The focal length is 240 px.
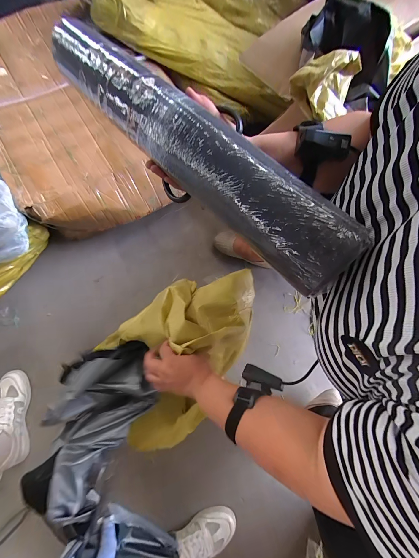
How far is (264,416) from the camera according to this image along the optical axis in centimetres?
34.7

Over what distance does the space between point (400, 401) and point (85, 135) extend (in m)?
0.923

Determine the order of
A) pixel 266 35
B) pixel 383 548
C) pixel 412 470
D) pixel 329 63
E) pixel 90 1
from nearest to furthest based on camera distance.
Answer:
pixel 412 470, pixel 383 548, pixel 329 63, pixel 266 35, pixel 90 1

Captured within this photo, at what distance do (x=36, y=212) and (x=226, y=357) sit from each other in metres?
0.678

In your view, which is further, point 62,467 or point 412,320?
point 62,467

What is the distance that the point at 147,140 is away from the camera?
345 mm

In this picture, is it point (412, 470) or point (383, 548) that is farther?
point (383, 548)

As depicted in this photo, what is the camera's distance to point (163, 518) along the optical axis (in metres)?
0.709

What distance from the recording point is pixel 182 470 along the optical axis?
80.8cm

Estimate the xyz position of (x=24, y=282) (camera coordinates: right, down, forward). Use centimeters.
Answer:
(-61.5, 1.1, 78.4)

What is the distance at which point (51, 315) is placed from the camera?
2.699 ft

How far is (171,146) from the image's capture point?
0.309 meters

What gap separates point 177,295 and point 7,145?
2.328 feet

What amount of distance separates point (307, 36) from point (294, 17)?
0.378ft

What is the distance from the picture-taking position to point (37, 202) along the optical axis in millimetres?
677

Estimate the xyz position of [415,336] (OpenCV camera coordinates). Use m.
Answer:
(0.149, 0.041, 0.170)

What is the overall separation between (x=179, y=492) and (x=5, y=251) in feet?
2.961

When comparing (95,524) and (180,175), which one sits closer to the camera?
(180,175)

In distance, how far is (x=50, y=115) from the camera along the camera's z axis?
2.451 ft

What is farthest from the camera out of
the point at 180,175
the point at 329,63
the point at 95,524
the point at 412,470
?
the point at 329,63

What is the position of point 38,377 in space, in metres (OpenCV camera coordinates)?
(-0.589, 0.340, 0.809)

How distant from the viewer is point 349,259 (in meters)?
0.228

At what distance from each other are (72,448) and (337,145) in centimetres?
67.0
